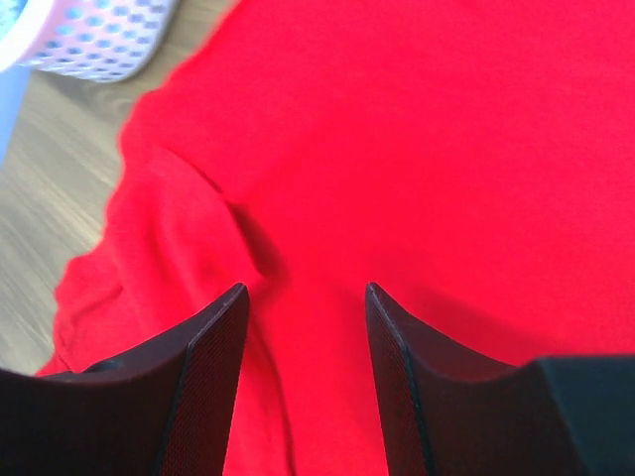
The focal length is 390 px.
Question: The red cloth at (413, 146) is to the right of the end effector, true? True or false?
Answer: True.

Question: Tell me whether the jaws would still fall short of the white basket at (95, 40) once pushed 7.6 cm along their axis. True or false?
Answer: True.

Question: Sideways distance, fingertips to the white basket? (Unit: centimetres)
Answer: 13.2 cm left.

